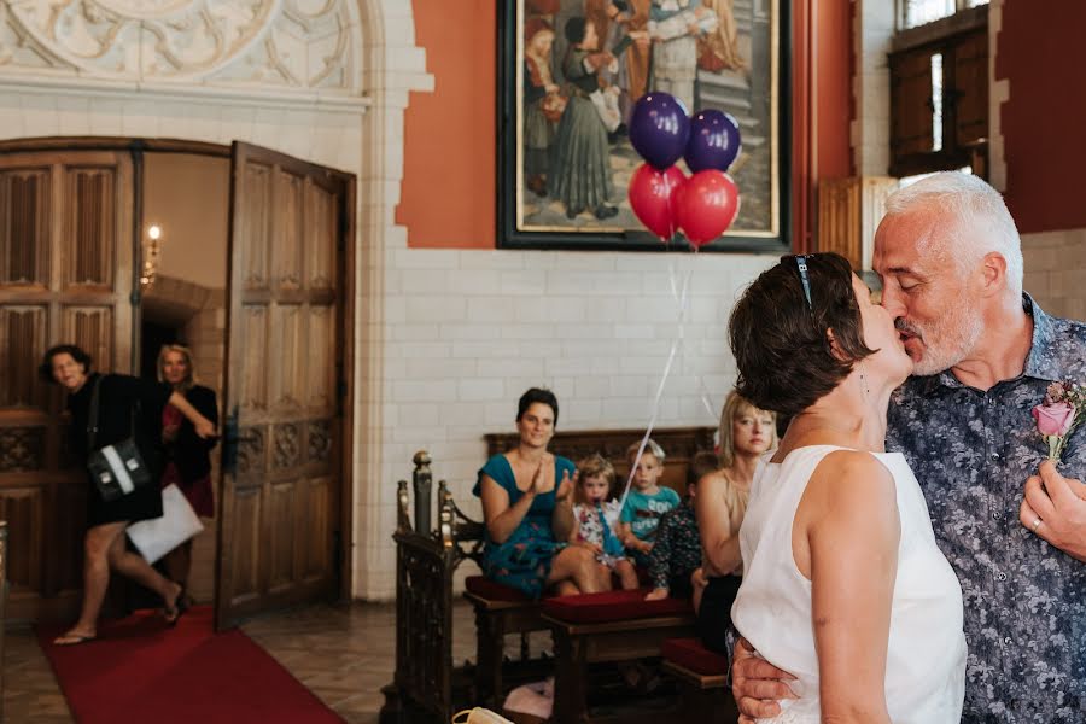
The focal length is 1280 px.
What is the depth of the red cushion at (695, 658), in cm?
467.2
